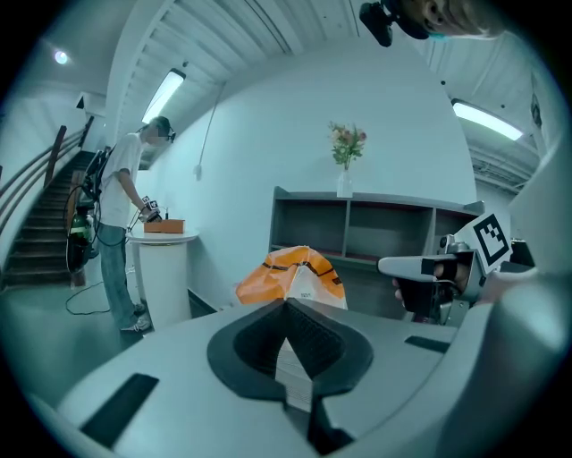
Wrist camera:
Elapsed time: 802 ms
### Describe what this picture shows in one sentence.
A fisheye view from a gripper shows its dark jaws in front of an orange and white item, with a grey shelf unit behind and a person in a cap standing at a small round stand on the left.

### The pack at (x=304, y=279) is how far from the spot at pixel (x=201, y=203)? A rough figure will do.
129 cm

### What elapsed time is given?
The elapsed time given is 802 ms.

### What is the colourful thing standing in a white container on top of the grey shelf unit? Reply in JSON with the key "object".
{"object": "bunch of flowers"}

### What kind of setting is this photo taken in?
It is an indoor room with pale walls, ceiling lights and a staircase.

